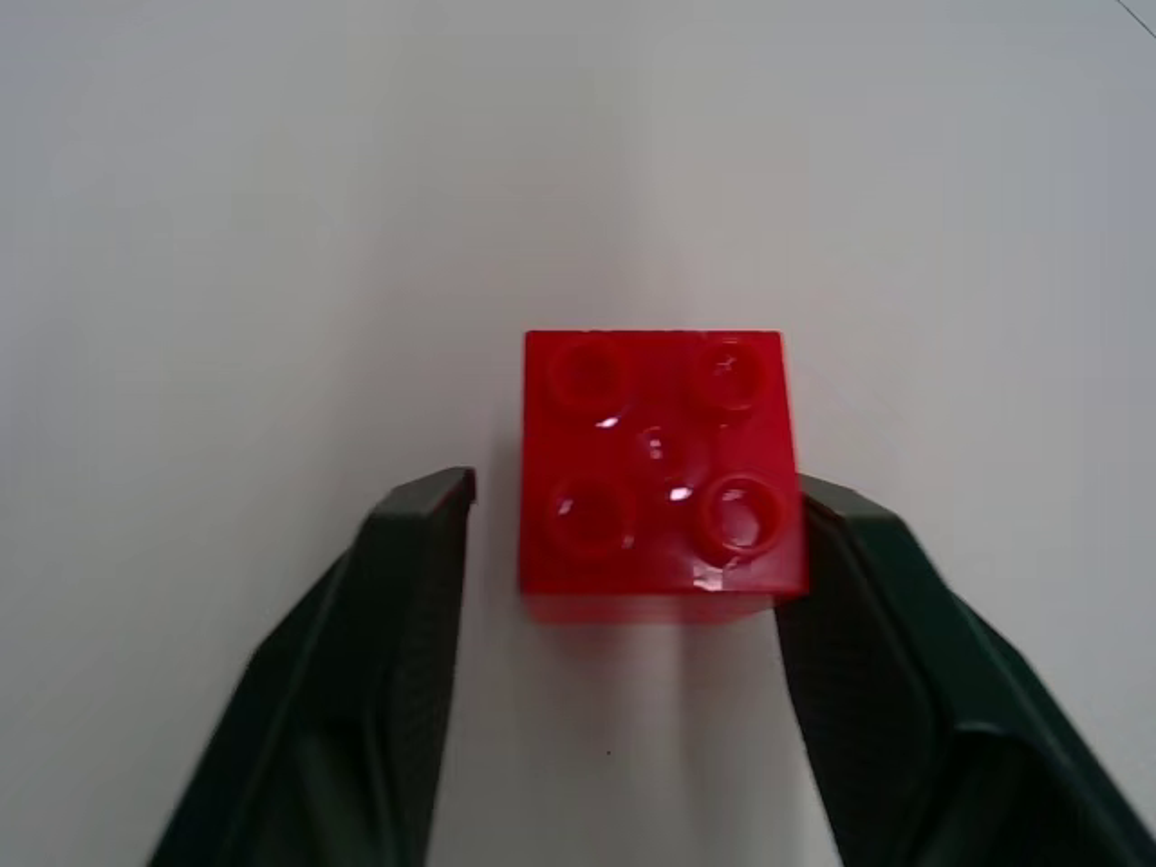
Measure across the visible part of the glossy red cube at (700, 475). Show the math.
Actual size ≈ 3.1 cm
Opposite edges: (521, 475), (797, 475)
Size in the image = 797 - 521 = 276 px
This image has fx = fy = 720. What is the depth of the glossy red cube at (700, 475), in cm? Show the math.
Depth = focal length * actual size / size in the image = 720 * 3.1 / 276 = 8.1 cm
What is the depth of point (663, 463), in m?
0.081
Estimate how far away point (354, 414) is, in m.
0.119
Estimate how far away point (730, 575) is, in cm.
7.7
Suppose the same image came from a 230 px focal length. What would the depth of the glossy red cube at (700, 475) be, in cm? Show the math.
Depth = focal length * actual size / size in the image = 230 * 3.1 / 276 = 2.6 cm
